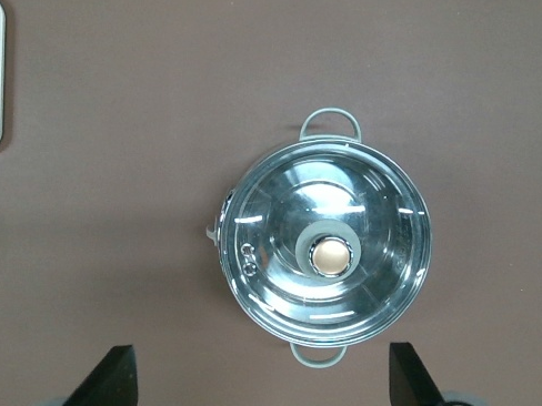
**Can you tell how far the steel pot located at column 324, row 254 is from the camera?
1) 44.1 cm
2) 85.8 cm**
1) 44.1 cm

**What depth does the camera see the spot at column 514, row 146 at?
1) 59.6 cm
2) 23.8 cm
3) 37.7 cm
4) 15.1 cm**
1) 59.6 cm

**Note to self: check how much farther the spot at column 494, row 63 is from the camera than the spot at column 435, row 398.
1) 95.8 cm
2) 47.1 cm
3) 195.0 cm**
2) 47.1 cm

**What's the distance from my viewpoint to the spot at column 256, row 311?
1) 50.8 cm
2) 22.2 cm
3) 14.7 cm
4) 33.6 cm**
1) 50.8 cm

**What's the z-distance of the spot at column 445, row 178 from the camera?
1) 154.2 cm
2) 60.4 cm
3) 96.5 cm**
2) 60.4 cm

